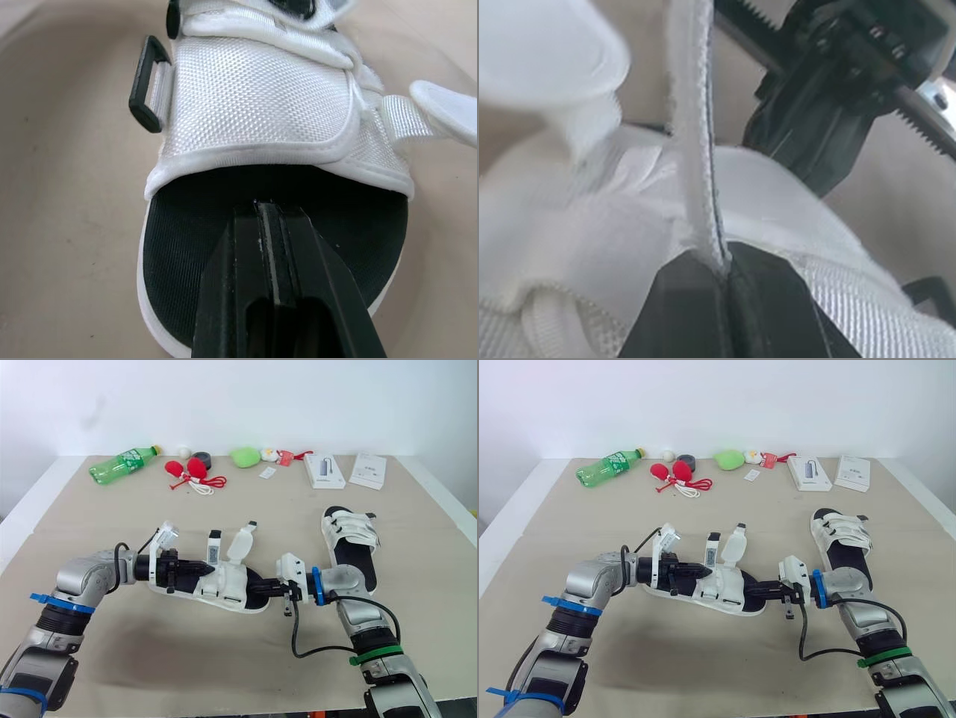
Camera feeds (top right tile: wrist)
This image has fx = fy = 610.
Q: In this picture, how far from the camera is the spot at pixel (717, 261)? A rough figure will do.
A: about 8 cm
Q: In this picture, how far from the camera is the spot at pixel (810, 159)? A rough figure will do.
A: about 20 cm
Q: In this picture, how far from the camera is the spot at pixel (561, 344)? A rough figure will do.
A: about 9 cm
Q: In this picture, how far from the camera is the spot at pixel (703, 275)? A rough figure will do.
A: about 8 cm
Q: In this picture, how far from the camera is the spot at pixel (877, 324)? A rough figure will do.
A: about 11 cm
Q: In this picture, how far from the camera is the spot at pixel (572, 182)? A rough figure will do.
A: about 13 cm
